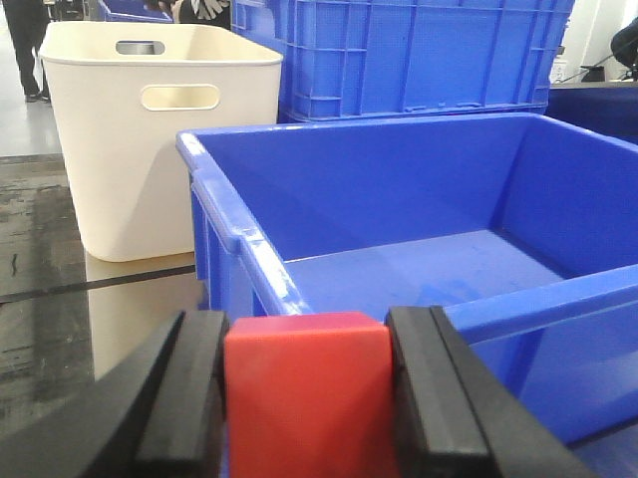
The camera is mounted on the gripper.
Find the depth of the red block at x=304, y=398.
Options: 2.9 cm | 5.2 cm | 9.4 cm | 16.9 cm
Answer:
9.4 cm
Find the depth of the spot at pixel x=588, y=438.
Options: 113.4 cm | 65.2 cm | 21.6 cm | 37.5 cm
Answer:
37.5 cm
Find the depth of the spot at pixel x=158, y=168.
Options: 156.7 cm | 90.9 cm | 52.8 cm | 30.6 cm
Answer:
52.8 cm
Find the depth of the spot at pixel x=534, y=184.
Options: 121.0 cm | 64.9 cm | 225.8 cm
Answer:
64.9 cm
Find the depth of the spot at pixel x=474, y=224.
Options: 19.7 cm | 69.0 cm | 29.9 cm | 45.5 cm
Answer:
69.0 cm
